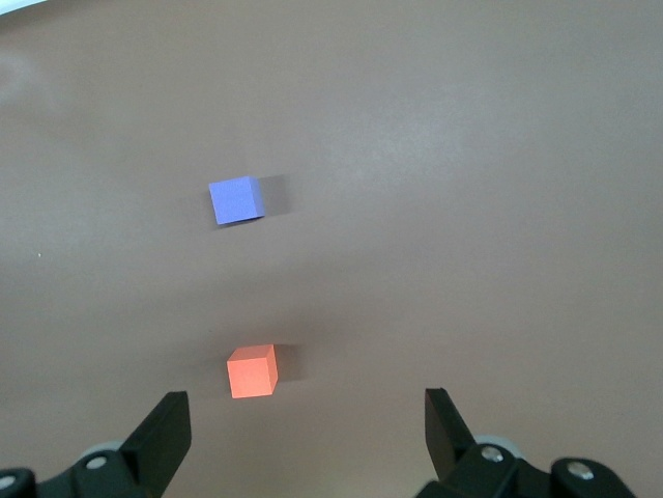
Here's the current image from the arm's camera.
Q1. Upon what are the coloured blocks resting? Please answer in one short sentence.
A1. They are resting on a plain, greyish surface.

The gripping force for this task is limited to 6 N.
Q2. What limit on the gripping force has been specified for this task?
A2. The gripping force is limited to 6 N.

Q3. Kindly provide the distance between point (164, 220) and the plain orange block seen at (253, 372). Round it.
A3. 11in.

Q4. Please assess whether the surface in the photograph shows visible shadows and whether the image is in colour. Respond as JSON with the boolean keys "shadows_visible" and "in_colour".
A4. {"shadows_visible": true, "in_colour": true}

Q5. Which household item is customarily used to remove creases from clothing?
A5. A clothes iron.

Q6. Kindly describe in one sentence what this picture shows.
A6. The picture shows a blue cube and an orange-red cube resting on a plain grey surface, with the black fingers of a gripper visible at the lower edge.

